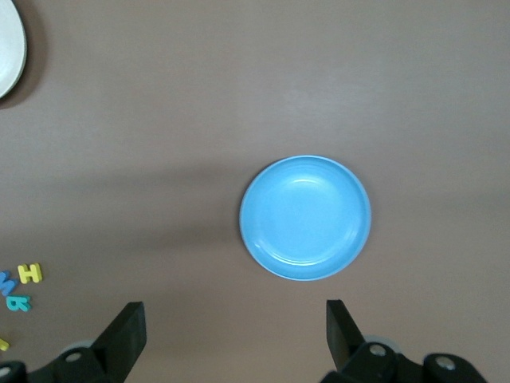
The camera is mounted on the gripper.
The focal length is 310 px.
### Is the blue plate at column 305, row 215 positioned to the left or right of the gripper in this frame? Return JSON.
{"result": "right"}

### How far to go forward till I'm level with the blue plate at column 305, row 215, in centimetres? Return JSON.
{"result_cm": 32.4}

